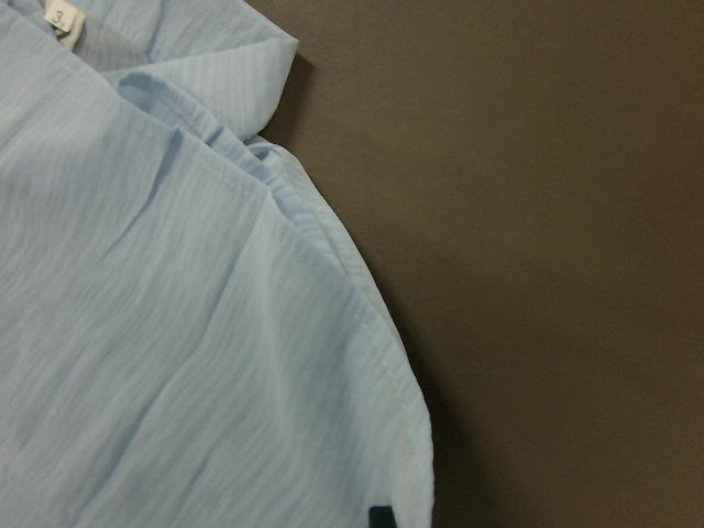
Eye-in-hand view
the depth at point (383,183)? Looks like 201mm.
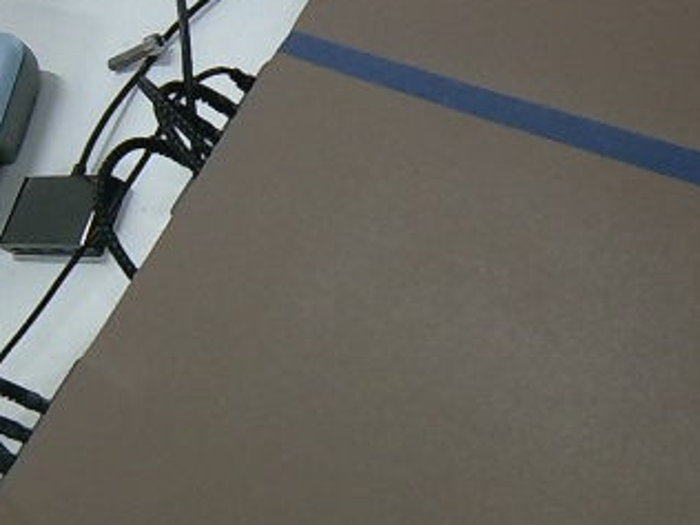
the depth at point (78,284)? Looks like 564mm.
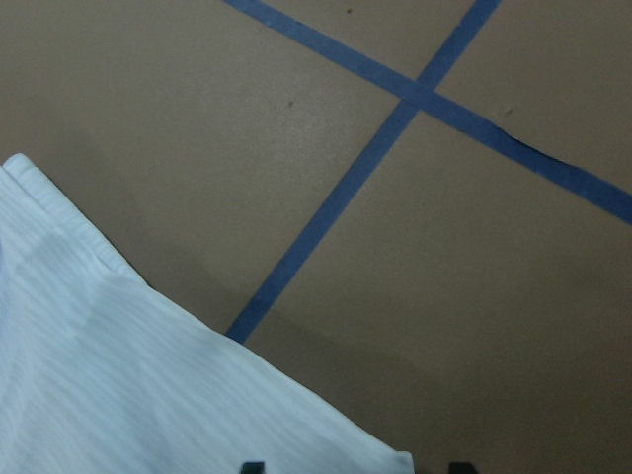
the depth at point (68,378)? Looks like 216mm.
